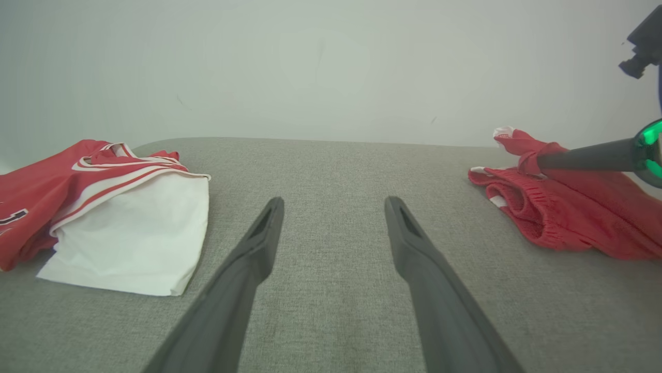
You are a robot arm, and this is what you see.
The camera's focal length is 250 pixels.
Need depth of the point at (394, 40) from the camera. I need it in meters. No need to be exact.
0.51 meters from the camera.
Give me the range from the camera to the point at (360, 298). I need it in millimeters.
Roughly 190 millimeters.
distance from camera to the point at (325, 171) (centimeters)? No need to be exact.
The point at (325, 171) sits about 34 centimeters away.
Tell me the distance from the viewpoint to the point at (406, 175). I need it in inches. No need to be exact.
The depth is 13 inches.
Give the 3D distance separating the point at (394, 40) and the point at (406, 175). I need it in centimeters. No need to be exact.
Close to 35 centimeters.
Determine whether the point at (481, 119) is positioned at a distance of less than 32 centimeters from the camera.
no
